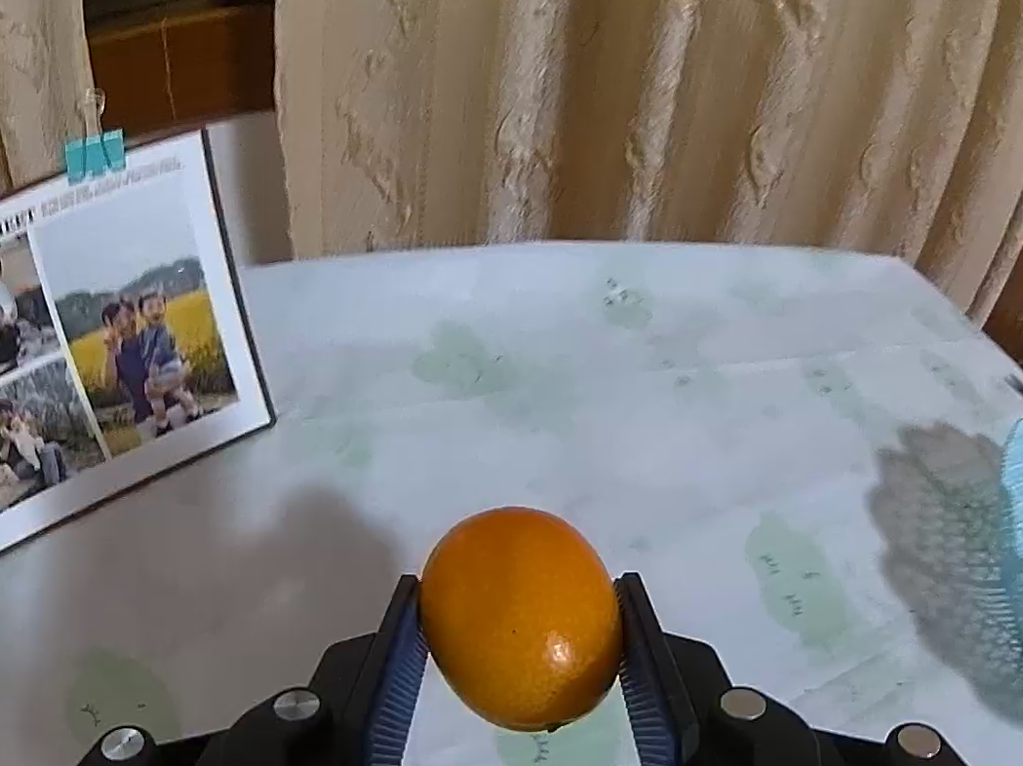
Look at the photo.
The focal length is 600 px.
(1) If I'm looking into the lens and want the orange at (517,601) moved next to the clipped photo card at (51,351), do I move it to my left or right?
Solution: right
(2) Sliding the orange at (517,601) toward the clipped photo card at (51,351)? Push it left or right, as the camera sees it?
Solution: left
(3) When rendering a z-buffer whose values increase with distance from the camera, which has the larger value, the orange at (517,601) or the clipped photo card at (51,351)?
Solution: the clipped photo card
(4) A gripper starting at the camera moves straight at a fixed speed. Which of the clipped photo card at (51,351) or the orange at (517,601) takes less time to reach?
Solution: the orange
